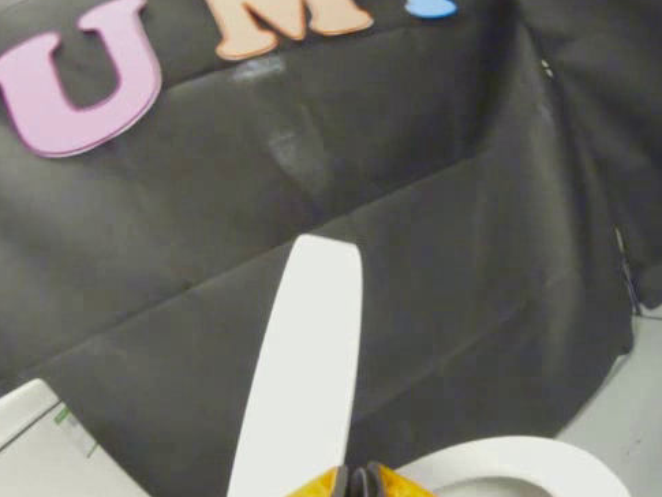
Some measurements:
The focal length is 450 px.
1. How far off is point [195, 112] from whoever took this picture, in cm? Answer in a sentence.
In this image, the depth of point [195, 112] is roughly 66.9 cm.
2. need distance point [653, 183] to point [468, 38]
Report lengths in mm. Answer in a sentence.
Going straight from point [653, 183] to point [468, 38] covers 681 mm.
